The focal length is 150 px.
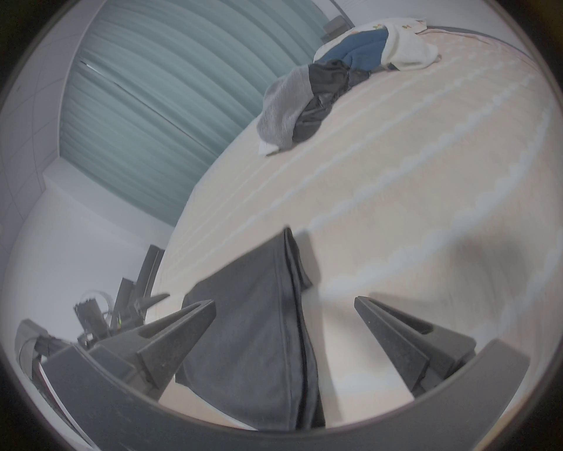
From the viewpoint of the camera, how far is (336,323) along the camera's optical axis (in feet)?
0.34

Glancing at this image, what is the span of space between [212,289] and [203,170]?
1782 millimetres

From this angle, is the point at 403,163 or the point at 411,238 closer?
the point at 411,238

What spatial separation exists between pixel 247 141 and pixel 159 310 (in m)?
0.85

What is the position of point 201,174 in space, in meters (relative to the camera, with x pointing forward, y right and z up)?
(1.654, -0.963, 0.620)

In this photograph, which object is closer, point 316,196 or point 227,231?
point 316,196

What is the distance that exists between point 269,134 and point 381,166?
8.84 inches

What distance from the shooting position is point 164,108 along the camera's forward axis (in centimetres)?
101.4

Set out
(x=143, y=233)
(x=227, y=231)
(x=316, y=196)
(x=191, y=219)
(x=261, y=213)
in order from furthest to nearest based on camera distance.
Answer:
(x=143, y=233)
(x=191, y=219)
(x=227, y=231)
(x=261, y=213)
(x=316, y=196)

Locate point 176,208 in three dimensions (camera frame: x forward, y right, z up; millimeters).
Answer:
(2028, -1587, 257)

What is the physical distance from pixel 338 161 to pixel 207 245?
0.35 meters

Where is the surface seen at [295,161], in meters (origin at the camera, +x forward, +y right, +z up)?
(0.261, 0.026, 0.116)

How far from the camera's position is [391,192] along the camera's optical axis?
0.12m

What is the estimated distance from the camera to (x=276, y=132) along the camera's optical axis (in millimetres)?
266

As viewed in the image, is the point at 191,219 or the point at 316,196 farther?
the point at 191,219

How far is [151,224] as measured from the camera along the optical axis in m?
2.00

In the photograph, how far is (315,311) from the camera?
0.12 meters

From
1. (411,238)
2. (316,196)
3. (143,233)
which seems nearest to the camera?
(411,238)

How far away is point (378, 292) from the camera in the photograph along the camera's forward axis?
9.5cm

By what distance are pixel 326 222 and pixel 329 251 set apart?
3.3cm

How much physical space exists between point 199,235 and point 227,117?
52.32 inches

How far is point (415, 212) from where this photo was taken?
0.326 feet

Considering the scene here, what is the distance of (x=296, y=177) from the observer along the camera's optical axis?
23.6 cm
